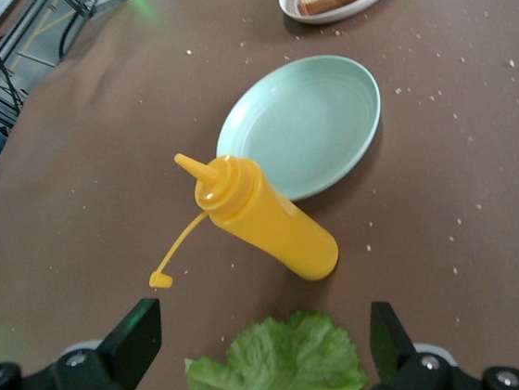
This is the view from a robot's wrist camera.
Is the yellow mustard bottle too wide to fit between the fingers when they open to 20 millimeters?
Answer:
yes
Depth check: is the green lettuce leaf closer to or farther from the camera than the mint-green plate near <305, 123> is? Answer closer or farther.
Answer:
closer
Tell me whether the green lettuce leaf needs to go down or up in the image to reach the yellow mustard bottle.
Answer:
up
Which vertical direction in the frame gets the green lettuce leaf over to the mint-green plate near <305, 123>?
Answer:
up
